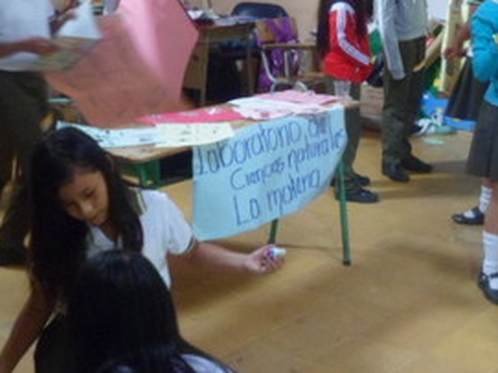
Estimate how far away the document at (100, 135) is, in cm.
305.0
